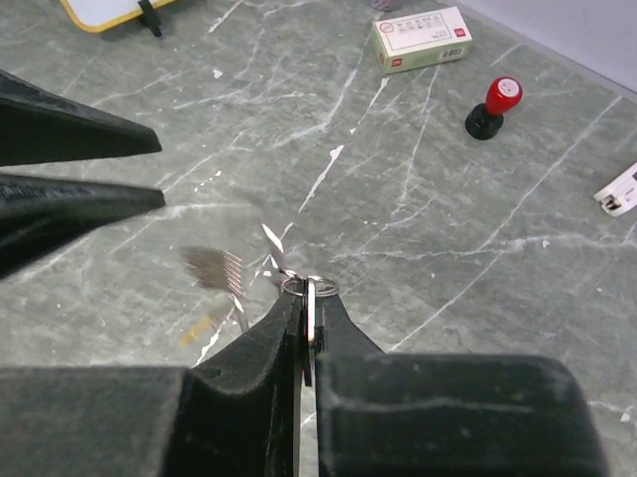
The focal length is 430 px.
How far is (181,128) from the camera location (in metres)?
0.50

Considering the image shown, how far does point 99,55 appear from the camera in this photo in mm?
522

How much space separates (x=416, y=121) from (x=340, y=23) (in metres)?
0.17

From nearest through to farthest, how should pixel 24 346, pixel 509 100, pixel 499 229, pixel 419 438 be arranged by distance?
pixel 419 438, pixel 24 346, pixel 509 100, pixel 499 229

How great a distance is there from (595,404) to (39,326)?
1.850ft

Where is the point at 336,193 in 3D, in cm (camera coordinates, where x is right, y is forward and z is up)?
(2.1, 48.3, 5.1)

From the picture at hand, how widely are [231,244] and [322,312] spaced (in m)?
0.36

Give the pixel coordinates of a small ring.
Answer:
[306, 284]

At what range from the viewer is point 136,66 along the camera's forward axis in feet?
1.71

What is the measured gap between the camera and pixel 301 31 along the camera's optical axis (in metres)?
0.55

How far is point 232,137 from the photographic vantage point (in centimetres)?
49.8

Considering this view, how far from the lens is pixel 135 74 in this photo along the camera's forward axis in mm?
517

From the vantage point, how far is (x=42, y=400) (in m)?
0.03

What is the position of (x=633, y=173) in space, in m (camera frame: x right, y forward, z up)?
(0.366, 0.481, 0.075)

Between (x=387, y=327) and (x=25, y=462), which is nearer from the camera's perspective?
(x=25, y=462)

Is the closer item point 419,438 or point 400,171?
point 419,438

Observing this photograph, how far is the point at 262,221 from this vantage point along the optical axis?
467 millimetres

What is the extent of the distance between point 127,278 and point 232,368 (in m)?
0.40
